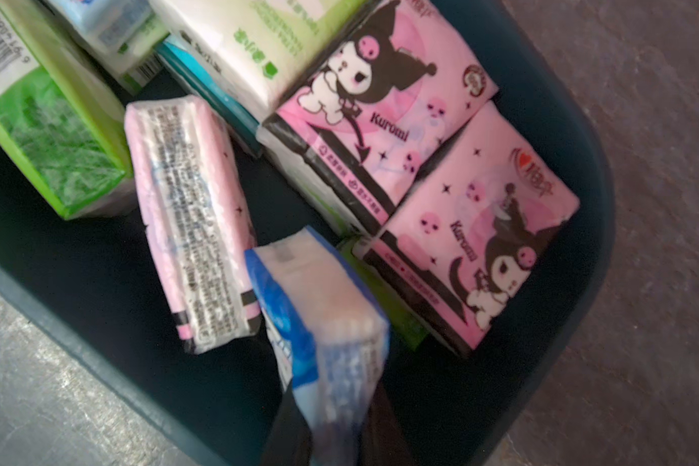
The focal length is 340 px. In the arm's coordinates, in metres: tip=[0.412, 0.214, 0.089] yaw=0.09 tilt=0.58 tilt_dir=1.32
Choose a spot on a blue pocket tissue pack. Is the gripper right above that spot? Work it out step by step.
Blue pocket tissue pack: pixel (315, 325)
Spot straight below the gripper: (335, 395)
Offset right in the picture: about -0.010 m
Offset up in the picture: about 0.024 m
Picture right, in the arm's axes = (cos(yaw), sin(yaw)) = (cos(0.09), sin(0.09)) = (0.996, 0.090)
Picture up, in the arm's axes = (-sin(yaw), cos(yaw)) = (-0.090, 0.996)
Move = offset right * picture right + offset up * picture up = -0.010 * (0.996, 0.090) + 0.024 * (-0.090, 0.996) = (-0.012, 0.023) m
Target = tip + move = (0.412, 0.214) + (-0.012, 0.023) = (0.400, 0.237) m
Length of the move = sqrt((-0.012)^2 + 0.023^2) = 0.026 m
Lined up (within 0.02 m)? 0.026 >= 0.02, so no
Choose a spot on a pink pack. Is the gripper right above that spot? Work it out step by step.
Pink pack: pixel (191, 220)
Spot straight below the gripper: (335, 395)
Offset right in the picture: about -0.043 m
Offset up in the picture: about 0.046 m
Picture right, in the arm's axes = (cos(yaw), sin(yaw)) = (cos(0.09), sin(0.09)) = (0.996, 0.090)
Picture up, in the arm's axes = (-sin(yaw), cos(yaw)) = (-0.090, 0.996)
Move = offset right * picture right + offset up * picture up = -0.043 * (0.996, 0.090) + 0.046 * (-0.090, 0.996) = (-0.047, 0.042) m
Target = tip + move = (0.412, 0.214) + (-0.047, 0.042) = (0.365, 0.256) m
Length of the move = sqrt((-0.047)^2 + 0.042^2) = 0.063 m
Lined up (within 0.02 m)? 0.063 >= 0.02, so no
